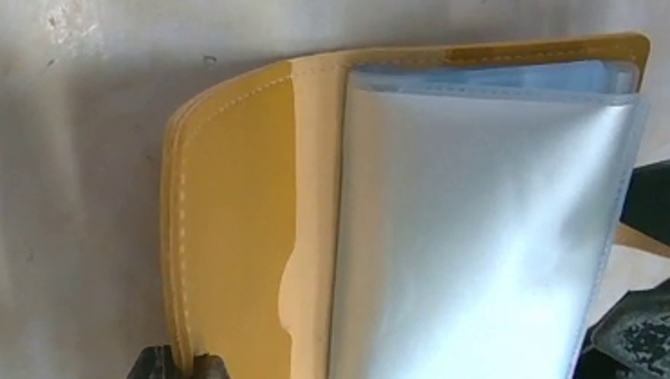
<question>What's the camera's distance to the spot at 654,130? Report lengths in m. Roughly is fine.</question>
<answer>That's 0.27 m.</answer>
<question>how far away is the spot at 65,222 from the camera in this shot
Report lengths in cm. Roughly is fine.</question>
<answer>About 15 cm from the camera.</answer>
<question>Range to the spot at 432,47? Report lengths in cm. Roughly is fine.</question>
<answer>19 cm or so.</answer>
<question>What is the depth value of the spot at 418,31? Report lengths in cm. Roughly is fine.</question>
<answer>Roughly 19 cm.</answer>
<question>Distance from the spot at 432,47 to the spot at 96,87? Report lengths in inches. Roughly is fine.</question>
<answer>Just about 3 in.</answer>
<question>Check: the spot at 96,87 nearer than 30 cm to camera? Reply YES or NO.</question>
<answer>YES</answer>
